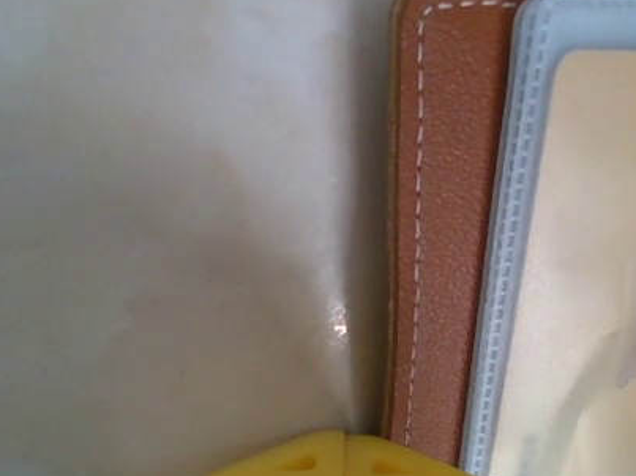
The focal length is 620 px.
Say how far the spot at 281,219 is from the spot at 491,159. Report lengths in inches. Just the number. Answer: 1
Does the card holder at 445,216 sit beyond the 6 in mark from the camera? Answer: No.
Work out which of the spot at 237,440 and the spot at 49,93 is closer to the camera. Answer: spot at 49,93
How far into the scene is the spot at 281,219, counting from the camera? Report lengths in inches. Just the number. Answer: 3
